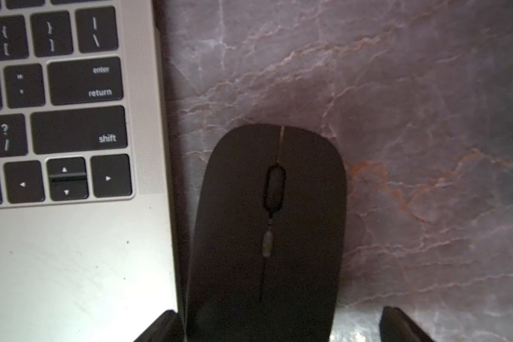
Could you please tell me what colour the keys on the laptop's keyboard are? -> The keys on the laptop's keyboard are black.
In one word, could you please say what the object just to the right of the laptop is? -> Mouse
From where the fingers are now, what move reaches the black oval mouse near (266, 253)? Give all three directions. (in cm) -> 0.5 centimeters to the left / 2.5 centimeters up / 0.9 centimeters forward.
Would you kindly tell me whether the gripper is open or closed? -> The gripper is open.
